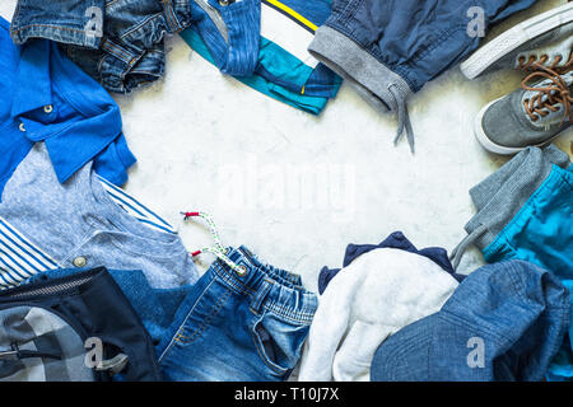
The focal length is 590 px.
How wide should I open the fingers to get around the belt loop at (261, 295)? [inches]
It's about 0.5 in across.
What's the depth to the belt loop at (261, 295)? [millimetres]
Estimated at 788 mm.
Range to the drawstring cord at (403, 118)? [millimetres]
About 853 mm from the camera.
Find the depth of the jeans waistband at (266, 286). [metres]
I'd estimate 0.792 m.
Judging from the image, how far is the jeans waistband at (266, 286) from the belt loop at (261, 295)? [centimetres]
Around 1.4 cm, point to point.
